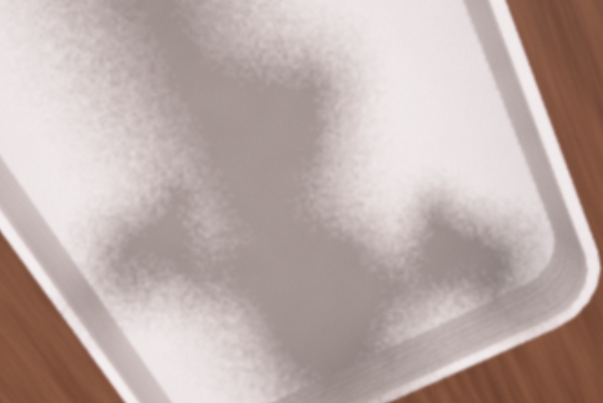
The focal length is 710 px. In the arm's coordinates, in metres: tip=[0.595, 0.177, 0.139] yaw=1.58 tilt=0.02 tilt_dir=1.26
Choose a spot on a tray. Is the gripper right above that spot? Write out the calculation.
Tray: pixel (221, 106)
Going straight down, the gripper lands at: (254, 101)
Offset right in the picture ≈ -0.013 m
Offset up in the picture ≈ -0.002 m
Picture right, in the arm's axes = (cos(yaw), sin(yaw)) = (cos(1.58), sin(1.58)) = (-0.009, 1.000)
Picture up, in the arm's axes = (-sin(yaw), cos(yaw)) = (-1.000, -0.009)
Move = offset right · picture right + offset up · picture up = -0.013 · (-0.009, 1.000) + (-0.002) · (-1.000, -0.009) = (0.002, -0.013) m
Target = tip + move = (0.595, 0.177) + (0.002, -0.013) = (0.597, 0.164) m
Distance to move = √(0.002² + (-0.013)²) = 0.013 m
Lined up (within 0.02 m)? 0.013 < 0.02, so yes
